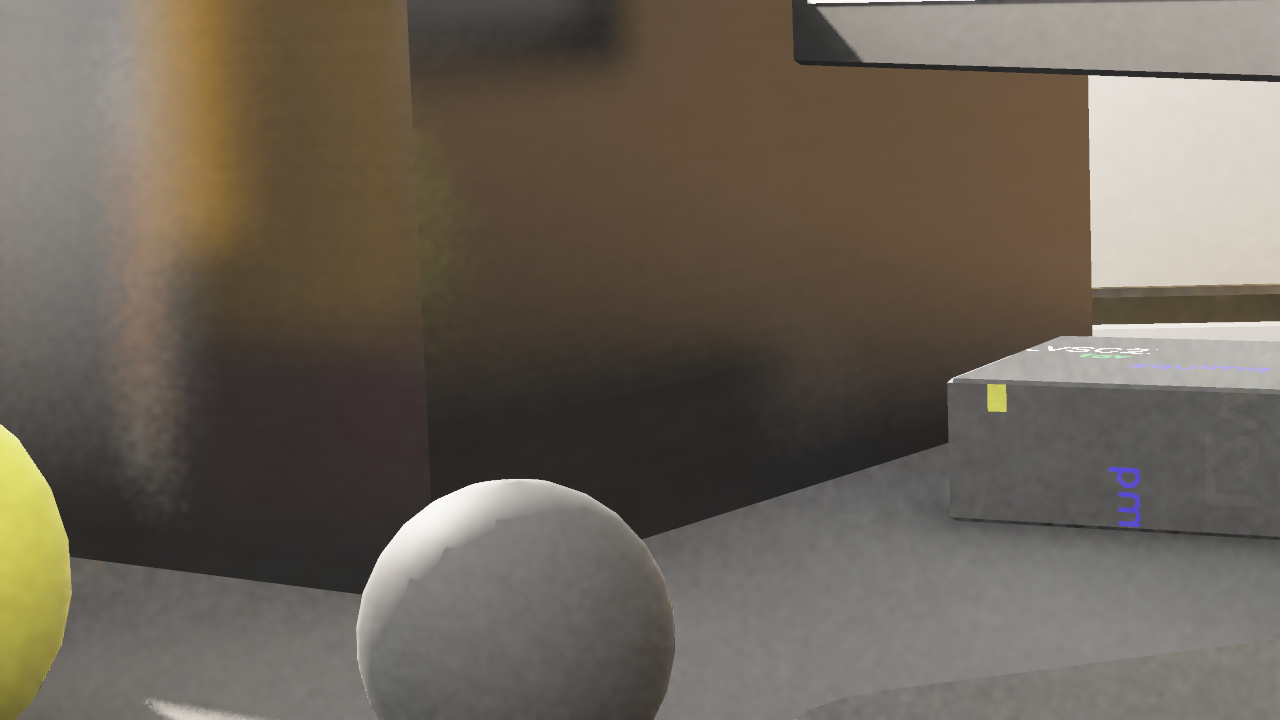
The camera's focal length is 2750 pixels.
- From where this photo was taken, how far away is point (537,562)?
(1) 55.5 cm
(2) 35.2 cm
- 2
- Which sits closer to the camera, point (1131,40) or point (46,177), in this frame?
(1) point (1131,40)
(2) point (46,177)
- 1
- Can you tell how far point (439,97) is from the camera?
(1) 48.4 cm
(2) 70.0 cm
(3) 33.5 cm
- 1
- How far does point (712,415) lie from the point of view of this shot?
(1) 27.4 cm
(2) 55.9 cm
- 2
- Give me the range from the camera to point (516,539).
(1) 15.9 cm
(2) 10.7 cm
(3) 23.7 cm
(4) 35.4 cm
- 4
- Estimate the distance between the camera and point (62,46).
(1) 76.4 cm
(2) 36.4 cm
(3) 52.7 cm
(4) 25.1 cm
- 3
- Now find how far point (712,415) is from point (537,562).
(1) 63.4 cm
(2) 12.0 cm
(3) 36.4 cm
(4) 20.9 cm
- 4
